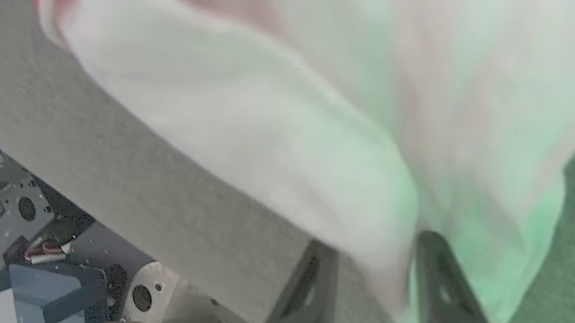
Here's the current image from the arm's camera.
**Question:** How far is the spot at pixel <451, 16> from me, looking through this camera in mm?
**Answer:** 81 mm

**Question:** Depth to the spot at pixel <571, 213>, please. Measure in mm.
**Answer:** 84 mm

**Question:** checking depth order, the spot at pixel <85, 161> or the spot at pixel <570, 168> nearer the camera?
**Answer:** the spot at pixel <570, 168>

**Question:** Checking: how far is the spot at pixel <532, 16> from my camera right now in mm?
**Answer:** 74 mm

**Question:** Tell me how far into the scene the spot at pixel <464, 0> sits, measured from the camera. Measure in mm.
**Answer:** 78 mm

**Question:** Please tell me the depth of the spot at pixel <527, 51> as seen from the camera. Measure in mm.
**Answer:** 76 mm

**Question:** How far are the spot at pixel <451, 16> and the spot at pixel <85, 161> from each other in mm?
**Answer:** 130 mm

